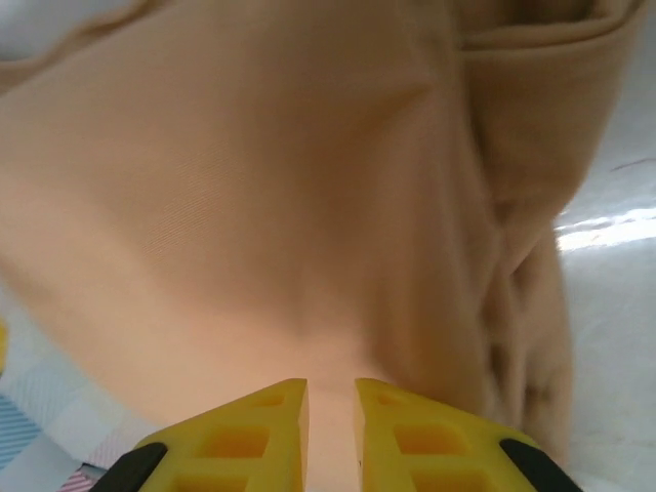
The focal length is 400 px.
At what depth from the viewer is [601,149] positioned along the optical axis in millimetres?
88

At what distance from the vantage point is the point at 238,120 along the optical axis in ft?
0.37

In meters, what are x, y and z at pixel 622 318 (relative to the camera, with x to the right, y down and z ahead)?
(0.081, 0.019, 0.108)

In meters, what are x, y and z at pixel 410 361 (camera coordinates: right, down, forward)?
(0.024, 0.031, 0.110)

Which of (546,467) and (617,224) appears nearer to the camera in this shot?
(546,467)

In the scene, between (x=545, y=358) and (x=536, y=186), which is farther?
(x=545, y=358)

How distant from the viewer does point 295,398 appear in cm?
7.9

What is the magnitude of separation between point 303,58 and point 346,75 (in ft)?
0.04

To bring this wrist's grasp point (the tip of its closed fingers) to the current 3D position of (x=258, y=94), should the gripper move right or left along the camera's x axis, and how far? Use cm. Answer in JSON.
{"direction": "left", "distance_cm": 1.9}

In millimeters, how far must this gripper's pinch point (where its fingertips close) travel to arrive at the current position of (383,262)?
39

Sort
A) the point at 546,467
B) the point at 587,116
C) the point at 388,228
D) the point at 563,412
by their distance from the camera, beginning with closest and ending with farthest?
the point at 546,467
the point at 587,116
the point at 388,228
the point at 563,412

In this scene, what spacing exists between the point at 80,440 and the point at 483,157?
60.6 centimetres

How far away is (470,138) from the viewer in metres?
0.09

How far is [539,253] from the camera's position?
0.11 meters

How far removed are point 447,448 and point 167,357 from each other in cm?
16.4

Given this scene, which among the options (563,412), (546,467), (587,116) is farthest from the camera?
(563,412)

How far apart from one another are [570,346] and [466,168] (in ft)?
0.22

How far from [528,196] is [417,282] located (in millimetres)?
34

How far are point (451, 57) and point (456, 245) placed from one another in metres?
0.04

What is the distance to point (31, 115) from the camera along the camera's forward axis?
14.4cm

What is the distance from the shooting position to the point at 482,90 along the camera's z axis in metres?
0.09

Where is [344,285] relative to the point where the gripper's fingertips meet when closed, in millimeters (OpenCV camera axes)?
(5, -23, 30)

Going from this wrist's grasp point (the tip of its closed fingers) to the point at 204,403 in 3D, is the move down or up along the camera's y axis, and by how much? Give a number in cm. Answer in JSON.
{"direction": "down", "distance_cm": 4.5}

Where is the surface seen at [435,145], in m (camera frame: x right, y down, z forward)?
(0.025, -0.023, 0.092)

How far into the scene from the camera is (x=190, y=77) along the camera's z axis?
0.11m

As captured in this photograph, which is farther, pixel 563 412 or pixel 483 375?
pixel 563 412

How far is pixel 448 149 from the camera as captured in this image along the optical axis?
0.09 meters
